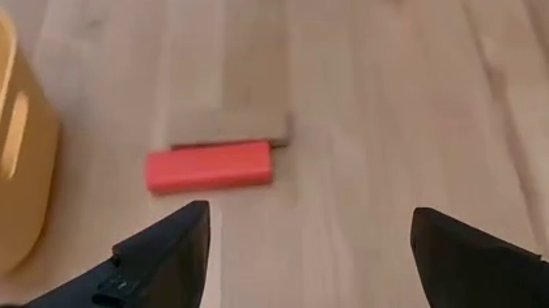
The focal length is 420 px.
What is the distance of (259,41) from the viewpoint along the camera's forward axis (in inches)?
12.38

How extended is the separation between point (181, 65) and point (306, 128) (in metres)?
0.103

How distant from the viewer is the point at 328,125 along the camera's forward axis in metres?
0.282

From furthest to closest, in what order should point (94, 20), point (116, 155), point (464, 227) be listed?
point (94, 20) → point (116, 155) → point (464, 227)

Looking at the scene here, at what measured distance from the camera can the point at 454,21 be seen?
0.320 m

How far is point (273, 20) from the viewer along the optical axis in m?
0.323

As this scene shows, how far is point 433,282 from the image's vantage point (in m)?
0.095

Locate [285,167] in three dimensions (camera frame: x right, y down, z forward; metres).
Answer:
(0.007, 0.009, 0.270)

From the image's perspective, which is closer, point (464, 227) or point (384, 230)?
point (464, 227)

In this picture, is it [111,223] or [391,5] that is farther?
[391,5]

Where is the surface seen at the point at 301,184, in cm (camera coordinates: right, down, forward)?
(1.7, 1.9, 26.5)

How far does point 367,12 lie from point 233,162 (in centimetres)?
16.4

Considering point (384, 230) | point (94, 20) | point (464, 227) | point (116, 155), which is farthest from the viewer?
point (94, 20)

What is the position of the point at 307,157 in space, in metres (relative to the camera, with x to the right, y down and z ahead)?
(0.022, 0.002, 0.273)

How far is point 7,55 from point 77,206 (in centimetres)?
9.9

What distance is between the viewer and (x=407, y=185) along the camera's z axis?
10.35 inches

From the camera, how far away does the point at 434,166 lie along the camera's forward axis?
268 mm

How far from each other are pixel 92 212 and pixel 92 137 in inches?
2.06

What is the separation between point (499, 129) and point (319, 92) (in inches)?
4.85

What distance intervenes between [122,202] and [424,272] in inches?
8.15

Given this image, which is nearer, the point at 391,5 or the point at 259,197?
the point at 259,197

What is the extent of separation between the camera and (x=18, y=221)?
0.223 metres

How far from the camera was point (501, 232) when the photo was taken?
0.816ft
